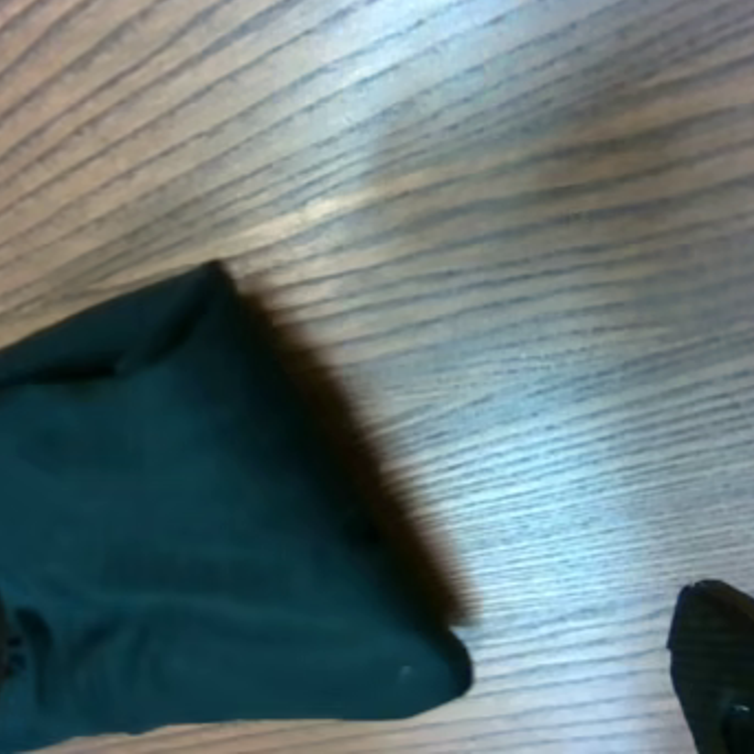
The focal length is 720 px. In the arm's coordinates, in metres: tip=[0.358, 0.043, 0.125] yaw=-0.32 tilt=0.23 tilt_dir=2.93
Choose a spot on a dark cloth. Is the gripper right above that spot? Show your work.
Dark cloth: pixel (111, 475)
Where the gripper would land: (442, 281)
Gap right in the picture: about -0.100 m
Gap up in the picture: about -0.065 m
Picture right, in the arm's axes = (cos(yaw), sin(yaw)) = (cos(-0.32), sin(-0.32)) = (0.949, -0.315)
Picture up, in the arm's axes = (-sin(yaw), cos(yaw)) = (0.315, 0.949)
Move = gap right * picture right + gap up * picture up = -0.100 * (0.949, -0.315) + (-0.065) * (0.315, 0.949) = (-0.115, -0.030) m
Goal = tip + move = (0.358, 0.043) + (-0.115, -0.030) = (0.243, 0.013) m
Distance to move = sqrt((-0.115)^2 + (-0.030)^2) = 0.119 m
Lined up (within 0.02 m)? 0.119 >= 0.02, so no
